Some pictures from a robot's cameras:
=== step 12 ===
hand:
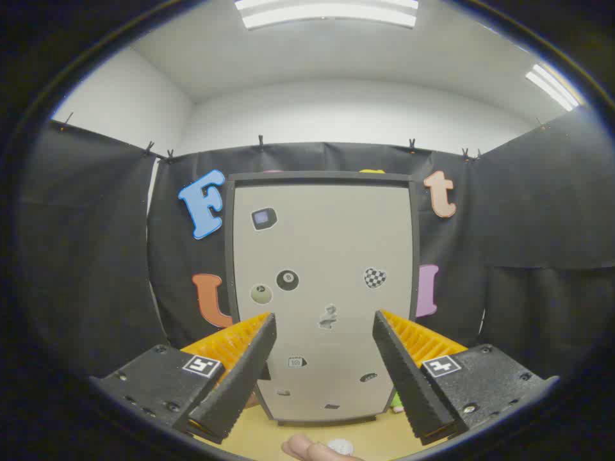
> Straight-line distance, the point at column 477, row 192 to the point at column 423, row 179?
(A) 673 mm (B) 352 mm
(B)
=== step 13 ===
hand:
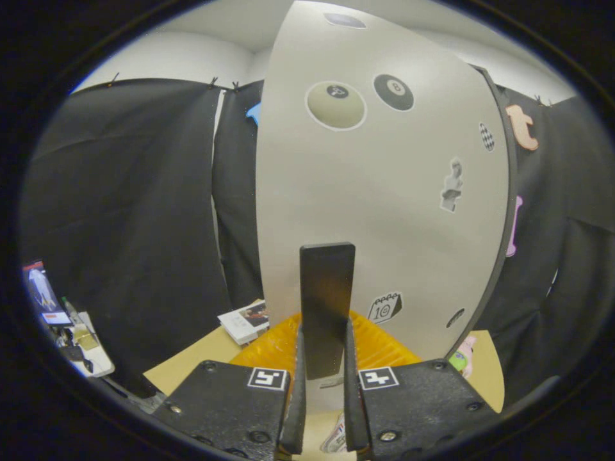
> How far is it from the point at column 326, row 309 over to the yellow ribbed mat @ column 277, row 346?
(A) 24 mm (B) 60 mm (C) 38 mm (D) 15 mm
(C)
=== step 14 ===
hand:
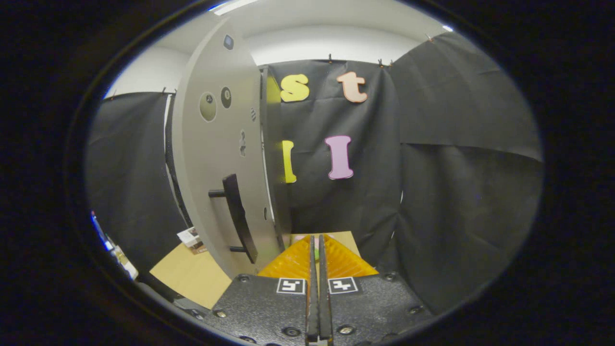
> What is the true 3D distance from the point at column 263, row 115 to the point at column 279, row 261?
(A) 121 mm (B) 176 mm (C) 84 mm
(B)
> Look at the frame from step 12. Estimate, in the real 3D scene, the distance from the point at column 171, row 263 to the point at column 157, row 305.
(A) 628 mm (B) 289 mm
(B)
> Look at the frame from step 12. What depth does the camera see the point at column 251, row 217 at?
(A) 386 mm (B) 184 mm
(A)
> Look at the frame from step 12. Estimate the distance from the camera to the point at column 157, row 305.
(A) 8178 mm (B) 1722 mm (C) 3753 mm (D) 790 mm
(D)
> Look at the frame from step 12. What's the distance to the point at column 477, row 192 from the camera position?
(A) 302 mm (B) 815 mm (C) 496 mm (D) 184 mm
(B)
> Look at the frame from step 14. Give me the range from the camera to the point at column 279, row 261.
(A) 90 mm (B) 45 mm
(A)
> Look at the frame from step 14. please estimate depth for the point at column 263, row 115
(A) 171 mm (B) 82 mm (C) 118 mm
(A)
